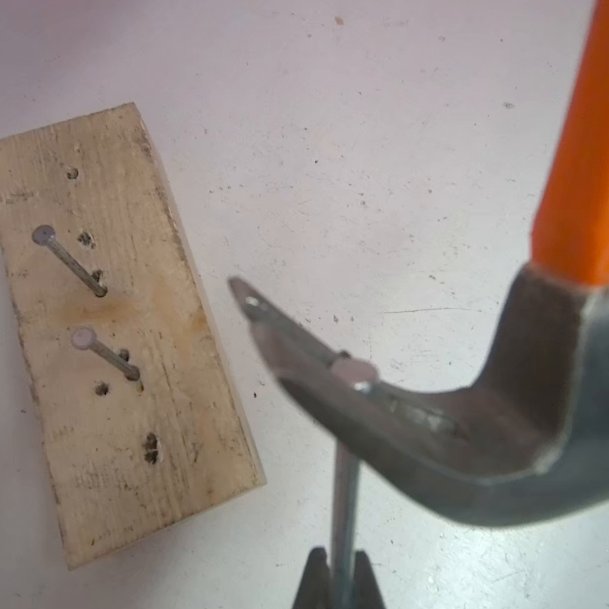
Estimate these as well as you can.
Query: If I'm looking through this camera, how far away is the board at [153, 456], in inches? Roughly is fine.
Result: 7 in
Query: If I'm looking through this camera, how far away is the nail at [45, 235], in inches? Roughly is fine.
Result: 6 in
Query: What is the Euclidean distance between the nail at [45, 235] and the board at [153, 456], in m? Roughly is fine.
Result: 0.09 m
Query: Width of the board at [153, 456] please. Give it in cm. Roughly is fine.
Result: 8 cm
